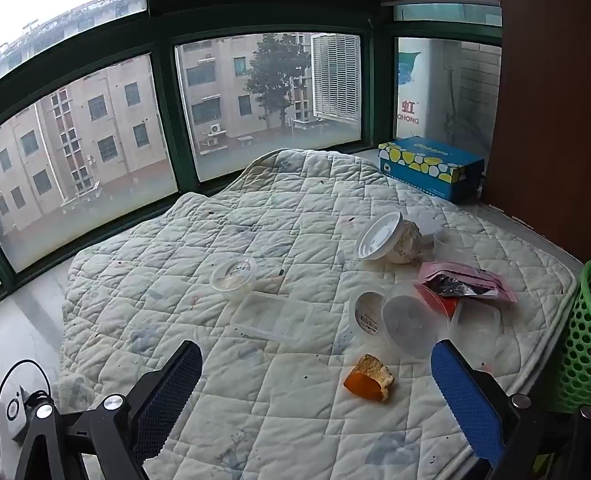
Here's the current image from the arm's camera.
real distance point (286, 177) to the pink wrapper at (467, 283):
50.8 cm
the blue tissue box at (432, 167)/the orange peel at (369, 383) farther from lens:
The blue tissue box
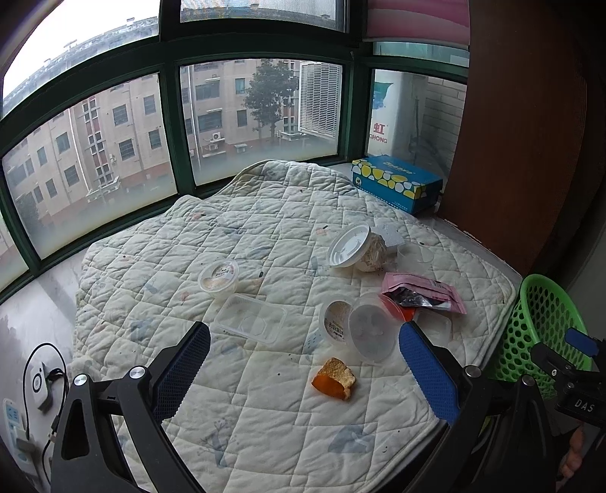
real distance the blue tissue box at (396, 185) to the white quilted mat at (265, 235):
34.5 cm
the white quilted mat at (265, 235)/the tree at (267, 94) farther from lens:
The tree
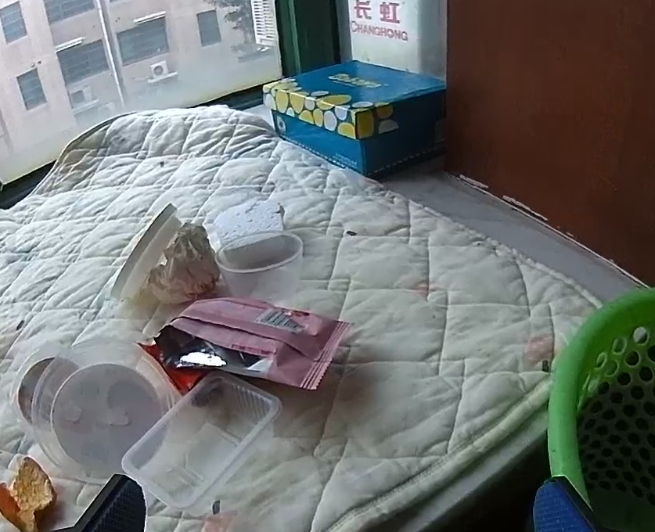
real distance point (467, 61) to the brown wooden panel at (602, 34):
16.0 cm
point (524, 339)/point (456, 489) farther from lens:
Point (524, 339)
